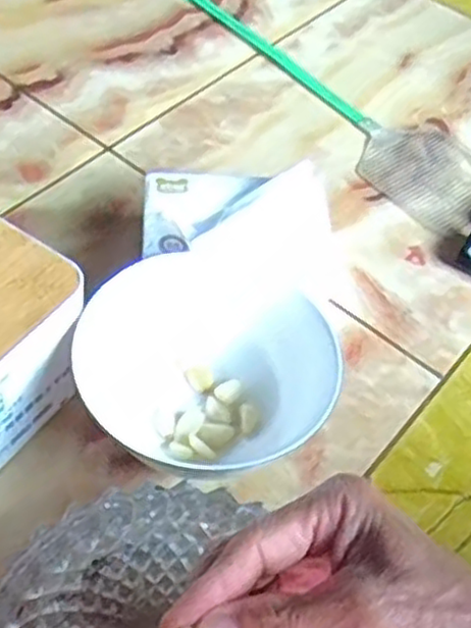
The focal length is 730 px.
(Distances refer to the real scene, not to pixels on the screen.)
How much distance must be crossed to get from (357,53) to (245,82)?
12.1 centimetres

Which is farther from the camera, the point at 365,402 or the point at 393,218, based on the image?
the point at 393,218

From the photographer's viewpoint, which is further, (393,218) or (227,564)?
(393,218)

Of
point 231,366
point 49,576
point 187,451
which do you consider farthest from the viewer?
point 231,366

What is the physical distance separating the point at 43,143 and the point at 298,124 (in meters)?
0.216

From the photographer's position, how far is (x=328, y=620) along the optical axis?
24.8 cm

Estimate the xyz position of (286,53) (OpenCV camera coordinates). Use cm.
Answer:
(4.8, -24.1, 69.3)

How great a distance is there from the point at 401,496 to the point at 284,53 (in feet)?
1.438

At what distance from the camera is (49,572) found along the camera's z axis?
361 mm

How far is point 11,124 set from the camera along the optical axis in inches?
23.51

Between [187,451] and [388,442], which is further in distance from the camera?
[388,442]

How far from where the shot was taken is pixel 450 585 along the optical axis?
0.850ft

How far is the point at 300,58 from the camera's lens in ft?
2.288

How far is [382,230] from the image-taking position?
22.54 inches

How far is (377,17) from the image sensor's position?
0.756m

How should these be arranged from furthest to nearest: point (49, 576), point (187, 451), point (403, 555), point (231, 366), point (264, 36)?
point (264, 36), point (231, 366), point (187, 451), point (49, 576), point (403, 555)

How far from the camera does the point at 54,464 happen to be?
0.417 meters

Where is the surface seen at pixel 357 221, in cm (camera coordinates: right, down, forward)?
(9.5, -7.1, 57.7)

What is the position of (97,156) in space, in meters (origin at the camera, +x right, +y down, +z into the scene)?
(-0.110, -0.125, 0.585)

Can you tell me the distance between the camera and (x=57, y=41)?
0.678 m

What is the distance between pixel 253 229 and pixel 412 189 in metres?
0.194

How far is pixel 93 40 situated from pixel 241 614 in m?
0.574

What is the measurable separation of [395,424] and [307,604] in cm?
22.2
